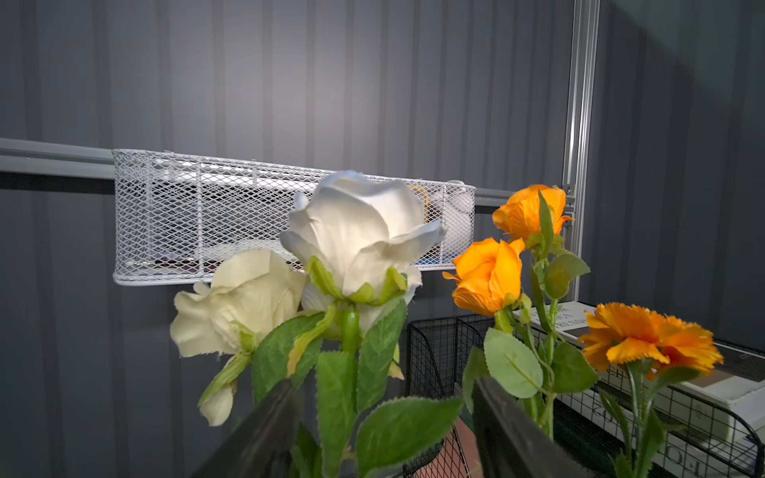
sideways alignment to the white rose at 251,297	Left: 7.4 centimetres.
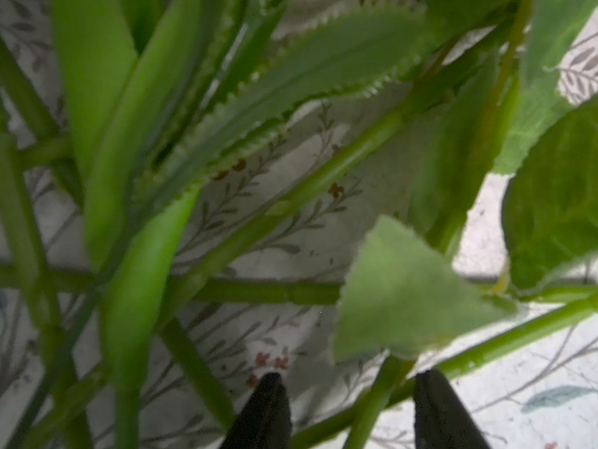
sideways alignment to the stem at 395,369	Right: 1.3 centimetres.
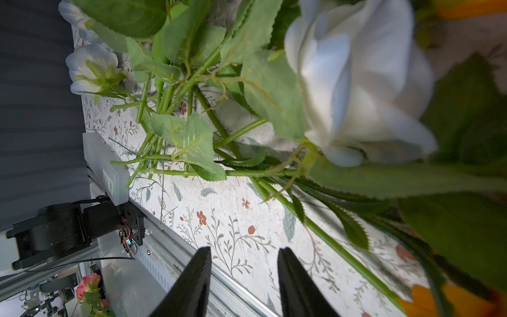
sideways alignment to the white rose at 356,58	Right: 3.6 centimetres.
